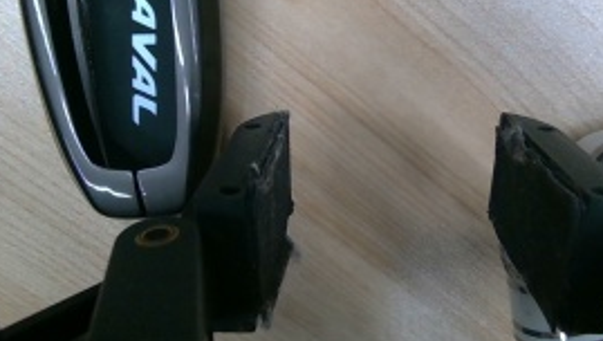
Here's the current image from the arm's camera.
> Distance from camera: which is greater, the spot at pixel (x=314, y=229) or the spot at pixel (x=153, y=303)?
the spot at pixel (x=314, y=229)
> depth of the spot at pixel (x=444, y=281)
~13.1 centimetres
> Need depth of the fob near (x=119, y=34) from the camera.
~10.9 centimetres
> Tell me the distance from the viewpoint to the spot at pixel (x=81, y=225).
~13.2 centimetres
> I'd like the distance from the camera to the spot at pixel (x=458, y=326).
~13.4 centimetres
